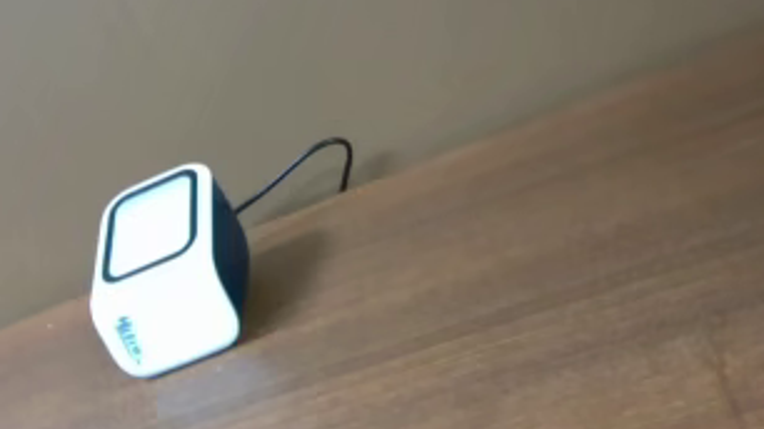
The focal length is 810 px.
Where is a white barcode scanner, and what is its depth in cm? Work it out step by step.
Location: (173, 240)
Endpoints: (90, 302), (246, 240)
Size in pixels = √((246 − 90)² + (302 − 240)²) = 168 px
Actual size ≈ 10.9 cm
Depth = focal length × actual size ÷ size in pixels = 810 × 10.9 ÷ 168 = 52.6 cm
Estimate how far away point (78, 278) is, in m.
0.713
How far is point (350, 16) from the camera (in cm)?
61.3
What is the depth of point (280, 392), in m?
0.449
